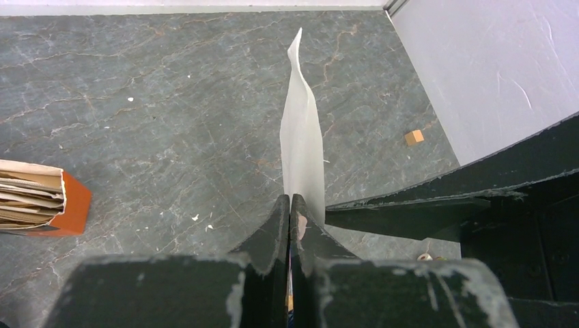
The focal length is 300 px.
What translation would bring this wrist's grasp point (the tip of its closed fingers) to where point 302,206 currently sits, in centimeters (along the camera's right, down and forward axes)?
(0.6, -0.1, -2.2)

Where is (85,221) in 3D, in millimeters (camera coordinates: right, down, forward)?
(-265, 72, 370)

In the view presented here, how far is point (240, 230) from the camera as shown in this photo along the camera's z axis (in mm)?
451

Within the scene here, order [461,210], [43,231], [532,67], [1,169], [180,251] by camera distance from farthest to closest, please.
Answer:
[532,67] > [180,251] > [43,231] > [1,169] > [461,210]

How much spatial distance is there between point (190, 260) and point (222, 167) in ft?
1.462

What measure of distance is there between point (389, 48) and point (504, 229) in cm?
68.1

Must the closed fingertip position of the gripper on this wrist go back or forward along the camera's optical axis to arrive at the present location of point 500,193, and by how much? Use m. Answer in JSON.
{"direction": "back", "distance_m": 0.044}

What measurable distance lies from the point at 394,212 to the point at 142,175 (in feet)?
1.275

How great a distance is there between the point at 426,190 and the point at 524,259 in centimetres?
4.7

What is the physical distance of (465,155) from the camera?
0.712 meters

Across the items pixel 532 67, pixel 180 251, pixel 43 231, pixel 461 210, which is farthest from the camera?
pixel 532 67

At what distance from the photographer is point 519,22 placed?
56.9 centimetres

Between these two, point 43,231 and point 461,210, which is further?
point 43,231

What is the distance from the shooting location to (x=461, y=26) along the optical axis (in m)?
0.658

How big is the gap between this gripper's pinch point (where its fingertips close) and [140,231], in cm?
33.0

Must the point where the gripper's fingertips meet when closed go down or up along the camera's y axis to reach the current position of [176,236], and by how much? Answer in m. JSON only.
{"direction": "down", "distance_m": 0.081}

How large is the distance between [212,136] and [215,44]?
0.584ft

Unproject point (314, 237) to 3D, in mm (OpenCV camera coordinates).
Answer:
(6, 23, 92)

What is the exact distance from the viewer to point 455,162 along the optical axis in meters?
0.695

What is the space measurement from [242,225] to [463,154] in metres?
0.569

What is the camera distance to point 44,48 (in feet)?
1.359

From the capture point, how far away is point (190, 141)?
0.459 meters

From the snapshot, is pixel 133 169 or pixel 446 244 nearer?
pixel 133 169

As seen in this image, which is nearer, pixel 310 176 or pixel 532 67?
pixel 310 176

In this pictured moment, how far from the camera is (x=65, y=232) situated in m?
0.335

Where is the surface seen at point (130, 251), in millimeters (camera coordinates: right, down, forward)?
(-216, 114, 386)

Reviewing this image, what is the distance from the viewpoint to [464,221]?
0.126 m
